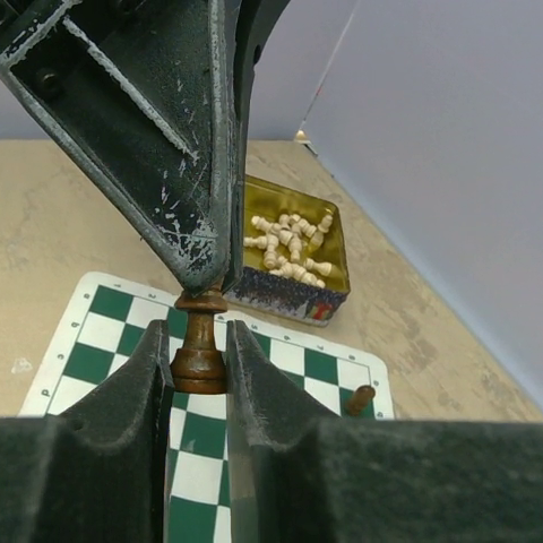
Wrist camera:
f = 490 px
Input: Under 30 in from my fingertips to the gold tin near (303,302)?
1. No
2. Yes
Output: 2
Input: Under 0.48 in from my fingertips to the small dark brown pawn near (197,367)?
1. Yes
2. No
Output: 2
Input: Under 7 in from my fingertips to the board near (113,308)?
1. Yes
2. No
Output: 2
